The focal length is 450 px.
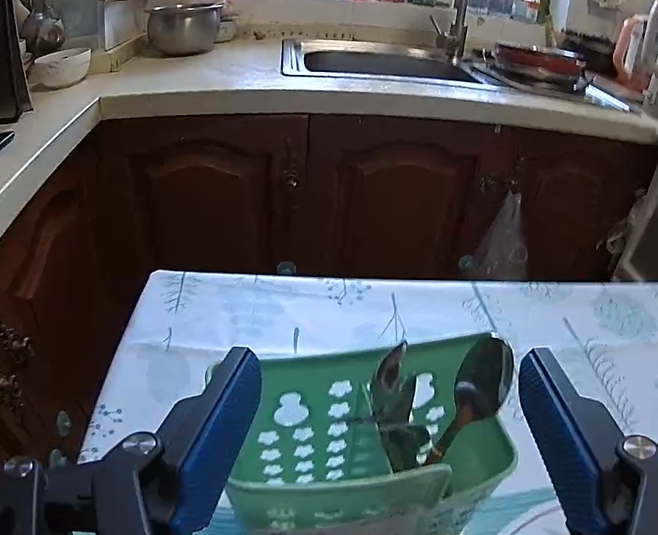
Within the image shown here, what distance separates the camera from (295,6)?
1054 millimetres

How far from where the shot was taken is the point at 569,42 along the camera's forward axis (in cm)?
106.5

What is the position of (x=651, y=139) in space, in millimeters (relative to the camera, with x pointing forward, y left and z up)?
(750, -674, 264)

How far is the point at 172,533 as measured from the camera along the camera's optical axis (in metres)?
0.07

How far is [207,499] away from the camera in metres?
0.08

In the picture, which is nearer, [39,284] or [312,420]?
[312,420]

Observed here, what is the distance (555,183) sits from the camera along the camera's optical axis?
2.627ft

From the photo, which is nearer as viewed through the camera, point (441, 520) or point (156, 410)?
point (441, 520)

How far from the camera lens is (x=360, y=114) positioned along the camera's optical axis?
68.8 centimetres

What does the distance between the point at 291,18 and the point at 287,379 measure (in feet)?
3.70

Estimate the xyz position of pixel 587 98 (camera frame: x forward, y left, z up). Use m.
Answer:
(0.845, -0.575, 0.379)

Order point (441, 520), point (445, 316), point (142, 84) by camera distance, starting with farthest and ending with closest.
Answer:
point (142, 84) → point (445, 316) → point (441, 520)

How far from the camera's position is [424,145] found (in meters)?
0.73

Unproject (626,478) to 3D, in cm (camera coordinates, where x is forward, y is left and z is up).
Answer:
(6.5, -5.4, -4.1)

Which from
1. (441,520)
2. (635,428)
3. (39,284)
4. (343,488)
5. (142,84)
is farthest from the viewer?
(142,84)

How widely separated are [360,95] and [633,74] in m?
0.80

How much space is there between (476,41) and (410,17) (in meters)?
0.21

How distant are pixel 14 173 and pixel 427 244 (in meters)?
0.70

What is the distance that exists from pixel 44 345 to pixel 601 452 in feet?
1.95

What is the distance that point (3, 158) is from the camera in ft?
1.42

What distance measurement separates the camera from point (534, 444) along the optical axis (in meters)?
0.30

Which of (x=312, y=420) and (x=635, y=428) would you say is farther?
(x=635, y=428)

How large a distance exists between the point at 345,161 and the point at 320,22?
0.59m
